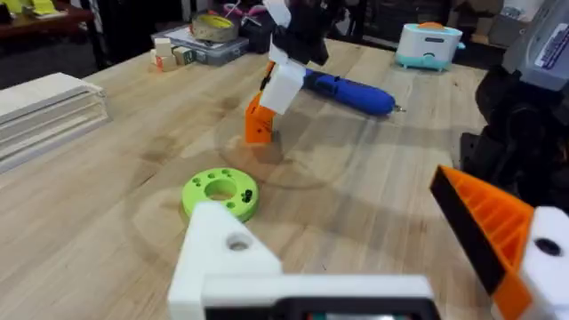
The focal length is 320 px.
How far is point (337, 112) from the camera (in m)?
0.59
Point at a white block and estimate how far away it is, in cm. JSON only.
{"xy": [163, 44], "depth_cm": 65.3}
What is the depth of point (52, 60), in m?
2.77
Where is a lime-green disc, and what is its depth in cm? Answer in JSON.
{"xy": [222, 185], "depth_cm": 39.8}
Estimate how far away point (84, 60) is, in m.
2.81
